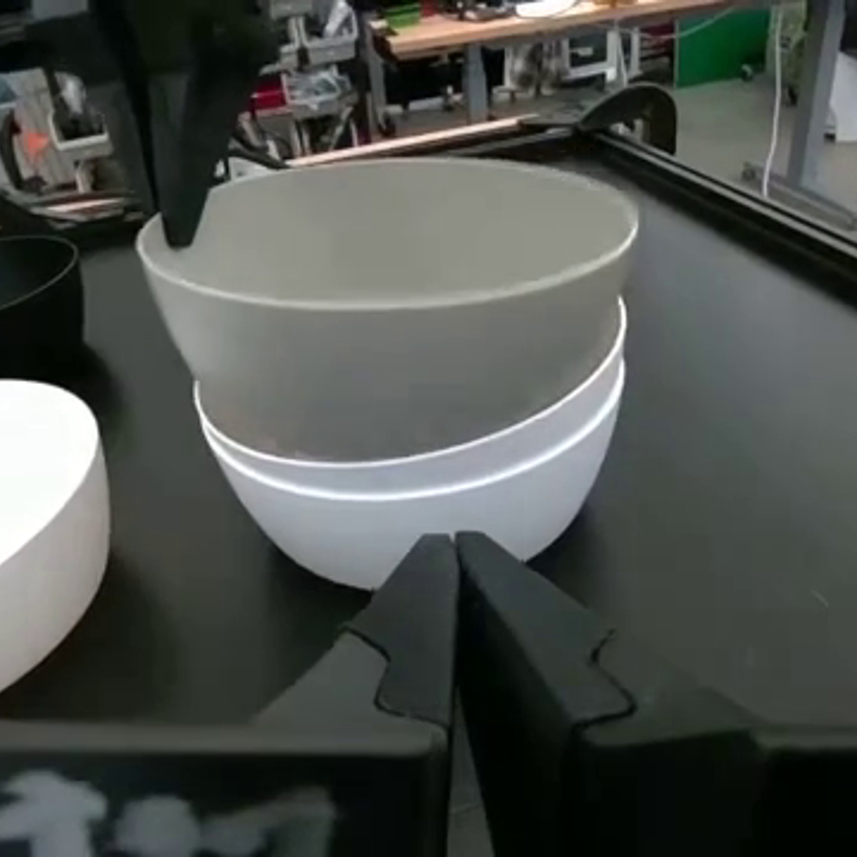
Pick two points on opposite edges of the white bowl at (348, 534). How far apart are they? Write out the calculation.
True span ≈ 12.2 cm
Opposite edges: (255, 518), (601, 466)
Apparent span = √((601 - 255)² + (518 - 466)²) = 350 px
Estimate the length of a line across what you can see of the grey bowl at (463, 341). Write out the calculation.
True span ≈ 13.5 cm
Opposite edges: (169, 332), (621, 282)
Apparent span = √((621 - 169)² + (332 - 282)²) = 455 px
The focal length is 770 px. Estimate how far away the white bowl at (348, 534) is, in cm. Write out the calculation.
Depth = focal length × true span / apparent span = 770 × 12.2 / 350 = 26.8 cm
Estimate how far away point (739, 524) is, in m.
0.290
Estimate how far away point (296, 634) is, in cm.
27.4
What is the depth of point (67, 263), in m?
0.488
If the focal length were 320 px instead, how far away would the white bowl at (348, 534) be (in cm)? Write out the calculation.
Depth = focal length × true span / apparent span = 320 × 12.2 / 350 = 11.2 cm
